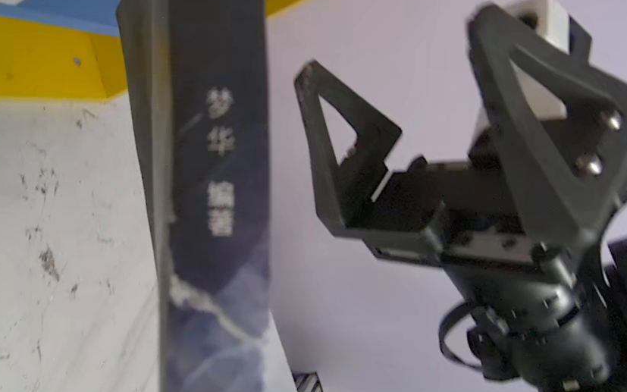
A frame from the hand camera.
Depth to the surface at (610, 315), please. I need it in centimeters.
28.8 cm

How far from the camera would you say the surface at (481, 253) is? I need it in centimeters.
24.3 cm

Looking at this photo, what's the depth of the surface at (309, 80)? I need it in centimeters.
26.3 cm

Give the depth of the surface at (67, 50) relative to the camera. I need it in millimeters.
473 mm

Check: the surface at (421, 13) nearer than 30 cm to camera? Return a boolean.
false

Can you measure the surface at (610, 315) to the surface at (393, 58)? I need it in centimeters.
46.7 cm

